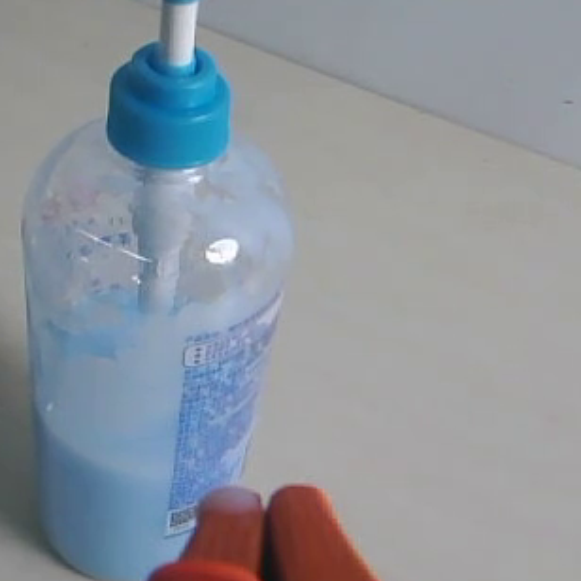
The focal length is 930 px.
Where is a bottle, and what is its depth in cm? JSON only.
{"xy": [157, 238], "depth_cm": 26.5}
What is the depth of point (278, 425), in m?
0.445
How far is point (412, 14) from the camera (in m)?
0.617
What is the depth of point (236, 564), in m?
0.095
